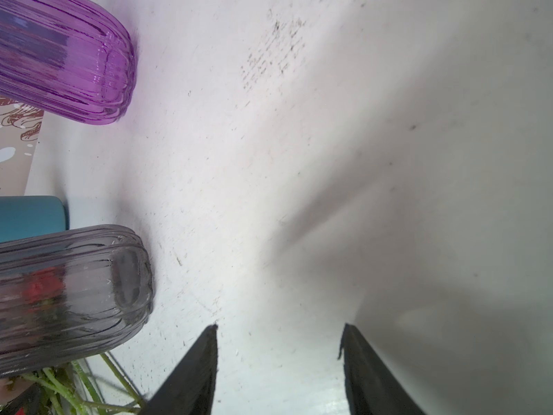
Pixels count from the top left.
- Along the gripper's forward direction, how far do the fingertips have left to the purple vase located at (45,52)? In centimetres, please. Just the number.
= 16.2
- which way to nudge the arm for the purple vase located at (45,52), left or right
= left
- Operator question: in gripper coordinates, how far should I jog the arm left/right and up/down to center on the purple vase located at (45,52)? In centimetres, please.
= left by 18.9; up by 10.5
